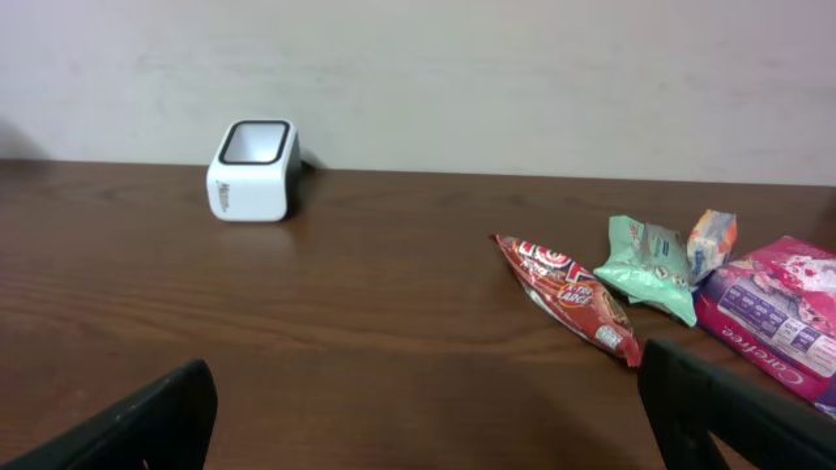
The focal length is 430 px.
**I'm curious how wide the packet near (562, 286) is. I need it in cm. Format: JSON**
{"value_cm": 4.6}

**what depth is the packet near (562, 286) at
I need it in cm. Format: JSON**
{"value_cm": 35.1}

